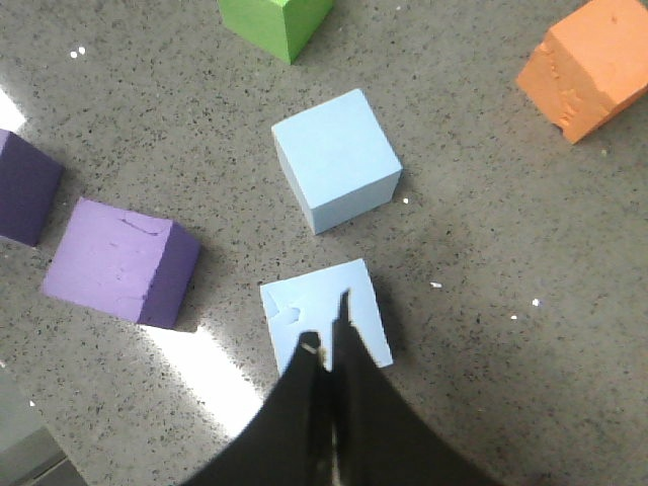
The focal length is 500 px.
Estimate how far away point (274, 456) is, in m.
0.067
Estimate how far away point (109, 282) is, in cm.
27.4
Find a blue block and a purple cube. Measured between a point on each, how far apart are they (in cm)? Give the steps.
Blue block: pixel (340, 166), depth ≈ 28.9 cm
Purple cube: pixel (123, 263), depth ≈ 27.7 cm
Gap in the image plane ≈ 13.3 cm
Depth gap = 28.9 − 27.7 = 1.2 cm
Total distance = √(gap in the image plane² + depth gap²) = √(13.3² + 1.2²) = 13.4 cm
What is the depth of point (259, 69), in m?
0.372
